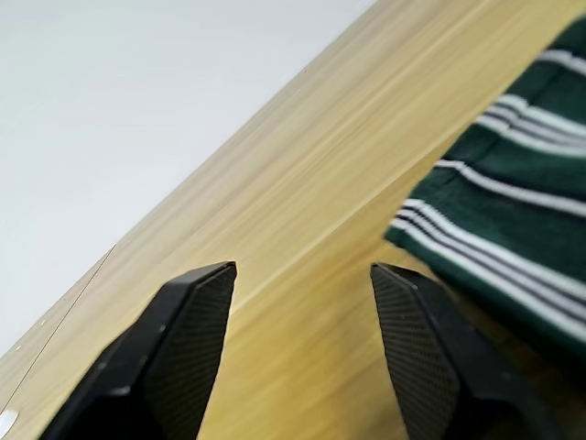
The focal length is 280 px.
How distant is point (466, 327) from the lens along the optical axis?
0.192ft

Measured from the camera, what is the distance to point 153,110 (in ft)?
1.530

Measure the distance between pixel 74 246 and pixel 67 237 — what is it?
2.0cm

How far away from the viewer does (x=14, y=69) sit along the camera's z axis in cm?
39.4

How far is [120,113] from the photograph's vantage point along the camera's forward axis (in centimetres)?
45.5

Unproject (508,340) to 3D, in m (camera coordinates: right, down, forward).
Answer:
(0.062, 0.031, 0.081)

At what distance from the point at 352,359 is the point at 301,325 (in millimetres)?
30

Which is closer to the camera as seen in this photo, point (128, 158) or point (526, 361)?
point (526, 361)

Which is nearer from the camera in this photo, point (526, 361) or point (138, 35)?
point (526, 361)

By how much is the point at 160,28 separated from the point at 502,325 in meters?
0.549

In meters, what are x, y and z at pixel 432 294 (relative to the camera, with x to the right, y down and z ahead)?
(0.033, 0.014, 0.068)

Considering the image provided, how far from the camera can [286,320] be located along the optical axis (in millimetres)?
135

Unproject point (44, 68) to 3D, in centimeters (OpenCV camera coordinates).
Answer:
(-37.6, -24.8, 40.4)

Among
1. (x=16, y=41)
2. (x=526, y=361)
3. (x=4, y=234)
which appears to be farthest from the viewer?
(x=4, y=234)

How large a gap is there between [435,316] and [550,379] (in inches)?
1.77

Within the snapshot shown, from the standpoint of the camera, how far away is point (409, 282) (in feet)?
0.239

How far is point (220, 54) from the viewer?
453mm

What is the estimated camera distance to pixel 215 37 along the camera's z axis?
1.448 ft

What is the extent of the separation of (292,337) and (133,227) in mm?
548

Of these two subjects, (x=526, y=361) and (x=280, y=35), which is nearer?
(x=526, y=361)

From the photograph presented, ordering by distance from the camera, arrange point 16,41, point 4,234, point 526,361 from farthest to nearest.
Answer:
1. point 4,234
2. point 16,41
3. point 526,361

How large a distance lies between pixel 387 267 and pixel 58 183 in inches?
23.69

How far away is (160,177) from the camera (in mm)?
527
